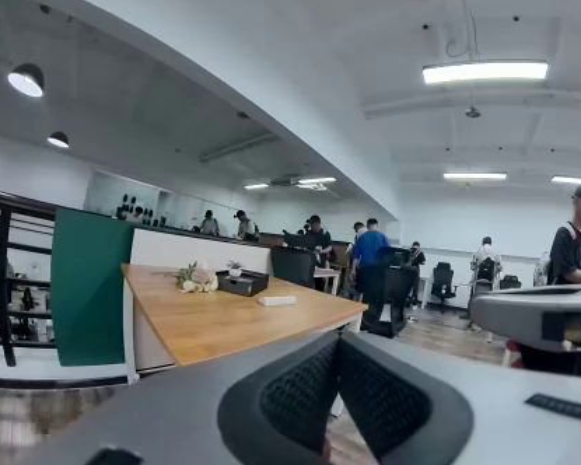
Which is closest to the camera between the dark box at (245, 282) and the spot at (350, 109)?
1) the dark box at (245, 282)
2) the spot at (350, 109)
1
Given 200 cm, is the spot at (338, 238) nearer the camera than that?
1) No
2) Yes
1
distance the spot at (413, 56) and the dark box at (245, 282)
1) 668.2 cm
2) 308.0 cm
2
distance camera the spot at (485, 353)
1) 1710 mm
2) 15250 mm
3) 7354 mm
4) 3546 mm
1
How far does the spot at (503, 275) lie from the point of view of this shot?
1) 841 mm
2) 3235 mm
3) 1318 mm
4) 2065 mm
2
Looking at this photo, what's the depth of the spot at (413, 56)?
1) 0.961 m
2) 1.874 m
2
